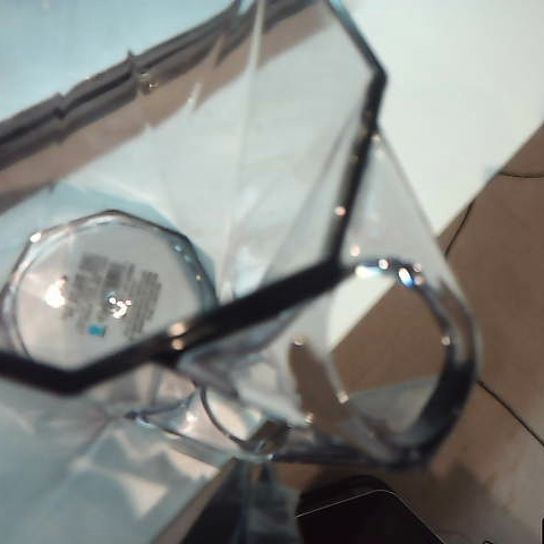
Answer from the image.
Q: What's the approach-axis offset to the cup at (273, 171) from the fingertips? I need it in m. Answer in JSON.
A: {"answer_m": 0.114}
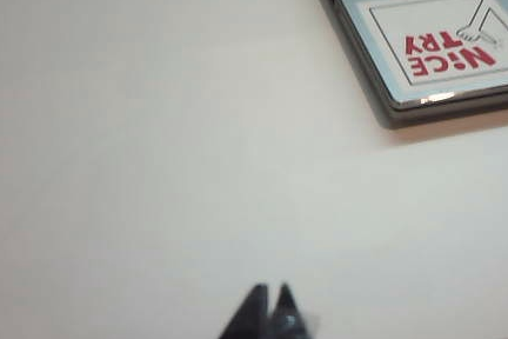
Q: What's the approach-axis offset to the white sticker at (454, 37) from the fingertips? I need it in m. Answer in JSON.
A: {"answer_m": 0.232}
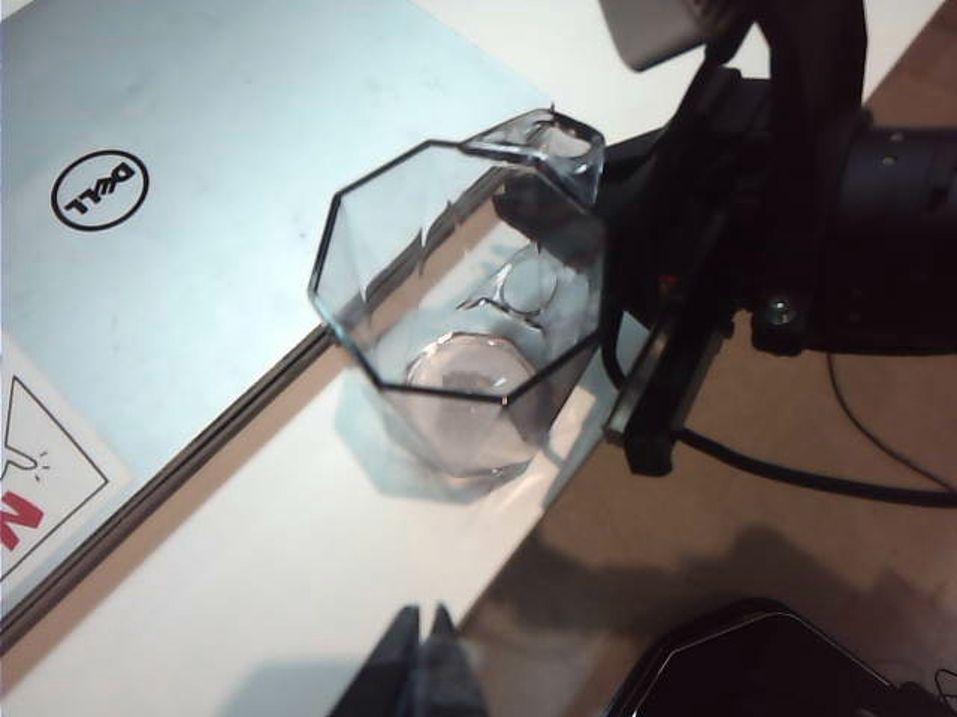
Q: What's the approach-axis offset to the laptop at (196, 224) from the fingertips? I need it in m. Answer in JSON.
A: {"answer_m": 0.204}
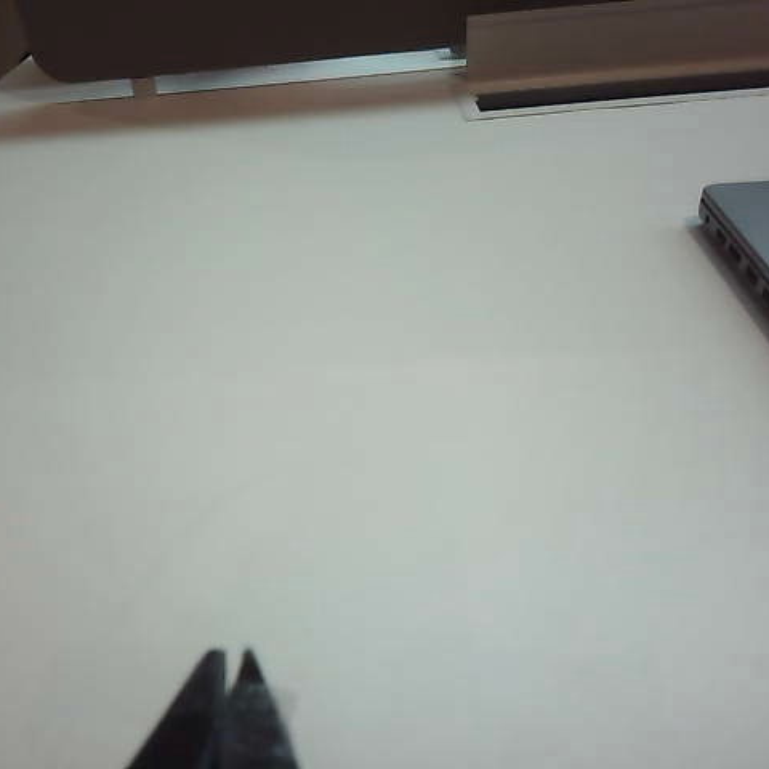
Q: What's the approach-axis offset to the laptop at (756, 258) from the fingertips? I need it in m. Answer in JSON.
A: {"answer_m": 0.273}
